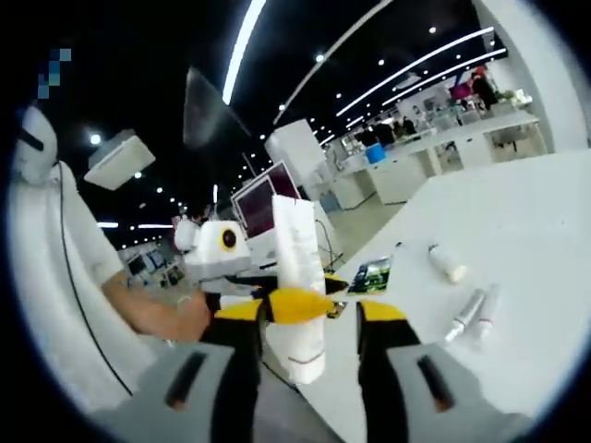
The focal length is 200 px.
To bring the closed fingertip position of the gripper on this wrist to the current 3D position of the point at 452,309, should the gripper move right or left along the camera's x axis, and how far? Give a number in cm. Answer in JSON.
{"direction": "right", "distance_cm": 27.0}

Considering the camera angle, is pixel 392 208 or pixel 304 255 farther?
pixel 392 208

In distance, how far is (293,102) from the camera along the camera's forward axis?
13.332 feet

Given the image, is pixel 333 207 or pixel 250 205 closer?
pixel 250 205

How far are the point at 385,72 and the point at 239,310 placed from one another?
558.0 centimetres

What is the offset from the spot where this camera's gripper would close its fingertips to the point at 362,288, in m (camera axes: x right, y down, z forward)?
(0.139, 0.146, 0.371)

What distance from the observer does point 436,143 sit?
2000 millimetres

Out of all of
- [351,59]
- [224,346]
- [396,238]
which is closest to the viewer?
[224,346]

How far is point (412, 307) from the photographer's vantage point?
340mm

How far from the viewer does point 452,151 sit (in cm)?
345.9

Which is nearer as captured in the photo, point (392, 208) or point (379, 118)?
point (392, 208)

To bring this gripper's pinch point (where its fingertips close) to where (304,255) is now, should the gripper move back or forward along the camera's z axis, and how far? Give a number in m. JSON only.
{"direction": "forward", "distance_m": 0.037}

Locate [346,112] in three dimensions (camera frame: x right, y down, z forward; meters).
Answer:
(1.171, -3.183, 5.236)

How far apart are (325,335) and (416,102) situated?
6236mm

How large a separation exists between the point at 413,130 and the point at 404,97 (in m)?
1.10

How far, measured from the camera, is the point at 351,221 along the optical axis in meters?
3.49

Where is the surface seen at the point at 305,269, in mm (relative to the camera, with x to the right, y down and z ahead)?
(-3, 45, 160)

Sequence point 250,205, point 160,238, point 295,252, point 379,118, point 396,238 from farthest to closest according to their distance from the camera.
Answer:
point 379,118, point 160,238, point 250,205, point 396,238, point 295,252

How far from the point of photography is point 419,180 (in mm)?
2514

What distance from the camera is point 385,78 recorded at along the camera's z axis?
4.00 metres

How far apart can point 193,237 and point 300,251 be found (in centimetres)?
12.4

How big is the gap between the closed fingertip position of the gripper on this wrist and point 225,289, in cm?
10.2

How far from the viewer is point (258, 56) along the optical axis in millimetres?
1990

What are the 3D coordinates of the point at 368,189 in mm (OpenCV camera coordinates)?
(1352, -595, 4166)

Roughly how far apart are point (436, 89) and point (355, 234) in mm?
4862

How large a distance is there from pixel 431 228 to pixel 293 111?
4893mm

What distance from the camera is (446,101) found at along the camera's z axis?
11.735 feet
